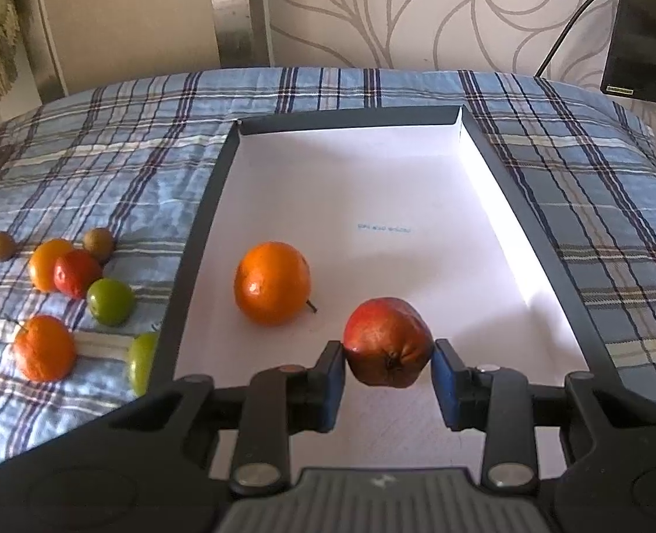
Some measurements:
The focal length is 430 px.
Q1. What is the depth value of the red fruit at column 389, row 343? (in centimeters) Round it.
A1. 14 centimeters

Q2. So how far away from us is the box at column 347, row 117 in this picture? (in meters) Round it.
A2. 0.31 meters

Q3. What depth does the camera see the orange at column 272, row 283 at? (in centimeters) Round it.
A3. 19 centimeters

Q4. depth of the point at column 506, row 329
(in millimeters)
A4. 201 millimeters

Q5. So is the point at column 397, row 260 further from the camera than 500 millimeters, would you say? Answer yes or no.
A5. No

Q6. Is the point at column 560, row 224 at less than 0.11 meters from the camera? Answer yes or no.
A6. No

